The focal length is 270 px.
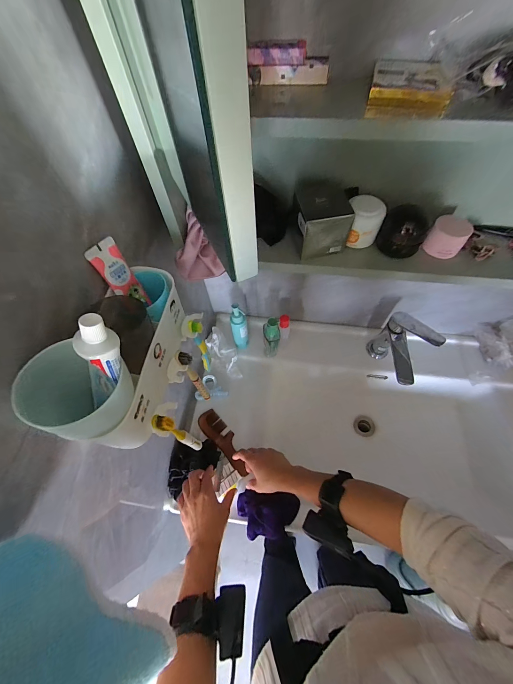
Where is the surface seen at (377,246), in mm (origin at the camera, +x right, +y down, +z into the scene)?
(186, -146, 414)

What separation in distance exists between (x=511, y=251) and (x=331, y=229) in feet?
0.92

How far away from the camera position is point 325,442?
79.9cm

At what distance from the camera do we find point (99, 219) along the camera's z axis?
0.29 m

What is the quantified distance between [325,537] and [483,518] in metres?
0.45

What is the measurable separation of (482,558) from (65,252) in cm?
48.0

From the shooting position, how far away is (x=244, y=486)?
0.55 meters

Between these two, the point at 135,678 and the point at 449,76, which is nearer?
the point at 135,678

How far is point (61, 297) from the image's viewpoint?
0.26m

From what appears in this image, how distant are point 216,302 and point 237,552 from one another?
1.01 meters

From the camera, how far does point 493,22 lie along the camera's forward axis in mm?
269

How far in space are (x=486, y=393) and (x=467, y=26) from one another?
66.6 cm

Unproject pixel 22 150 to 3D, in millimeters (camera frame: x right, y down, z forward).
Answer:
(-180, -148, 208)

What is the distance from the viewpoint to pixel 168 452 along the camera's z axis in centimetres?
55.3

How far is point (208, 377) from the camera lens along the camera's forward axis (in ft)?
2.17

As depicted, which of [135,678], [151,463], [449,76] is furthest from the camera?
[151,463]

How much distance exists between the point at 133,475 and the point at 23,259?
341mm

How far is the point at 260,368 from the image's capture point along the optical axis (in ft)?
2.27

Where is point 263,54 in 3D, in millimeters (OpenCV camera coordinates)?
(7, -310, 291)

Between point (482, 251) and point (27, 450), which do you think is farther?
point (482, 251)

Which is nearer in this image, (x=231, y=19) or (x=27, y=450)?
(x=231, y=19)

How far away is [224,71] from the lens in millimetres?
104

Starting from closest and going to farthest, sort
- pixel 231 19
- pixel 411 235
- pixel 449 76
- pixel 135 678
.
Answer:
pixel 231 19
pixel 135 678
pixel 449 76
pixel 411 235
